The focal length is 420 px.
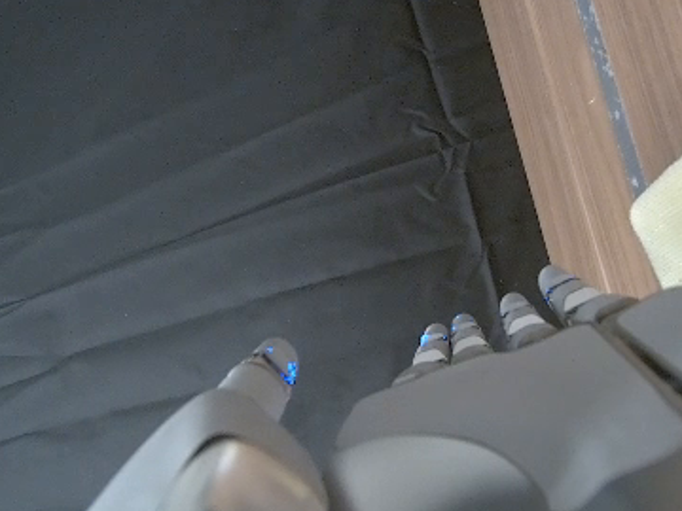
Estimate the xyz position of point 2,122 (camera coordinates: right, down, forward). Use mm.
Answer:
(-495, -184, 714)

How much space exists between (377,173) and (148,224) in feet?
1.052

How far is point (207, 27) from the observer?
61.7cm

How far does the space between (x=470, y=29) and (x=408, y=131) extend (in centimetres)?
14.1

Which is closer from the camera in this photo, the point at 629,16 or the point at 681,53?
the point at 681,53

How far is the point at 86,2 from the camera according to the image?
68.7 cm

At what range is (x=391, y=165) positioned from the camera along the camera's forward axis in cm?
52.1

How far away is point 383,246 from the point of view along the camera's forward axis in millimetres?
516

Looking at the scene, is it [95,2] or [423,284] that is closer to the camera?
[423,284]

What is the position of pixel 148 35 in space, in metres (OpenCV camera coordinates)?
(-0.266, -0.289, 0.646)

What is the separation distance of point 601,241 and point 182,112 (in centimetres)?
54.7

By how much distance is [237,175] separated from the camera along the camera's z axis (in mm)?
582

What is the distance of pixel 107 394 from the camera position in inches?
24.14

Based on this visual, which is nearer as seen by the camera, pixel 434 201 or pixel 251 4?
pixel 434 201

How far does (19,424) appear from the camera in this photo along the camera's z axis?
0.649m

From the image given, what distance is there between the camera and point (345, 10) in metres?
0.555

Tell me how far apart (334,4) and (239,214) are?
283mm

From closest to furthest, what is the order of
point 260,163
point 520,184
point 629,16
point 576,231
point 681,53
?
1. point 681,53
2. point 629,16
3. point 576,231
4. point 520,184
5. point 260,163

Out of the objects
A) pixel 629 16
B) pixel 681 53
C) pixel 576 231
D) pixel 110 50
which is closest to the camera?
pixel 681 53

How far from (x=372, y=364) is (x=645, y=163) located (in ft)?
1.209

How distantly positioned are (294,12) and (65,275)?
1.505 feet

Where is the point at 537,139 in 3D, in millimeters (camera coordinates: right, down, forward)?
(200, -109, 402)

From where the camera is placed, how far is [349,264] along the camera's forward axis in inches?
20.76
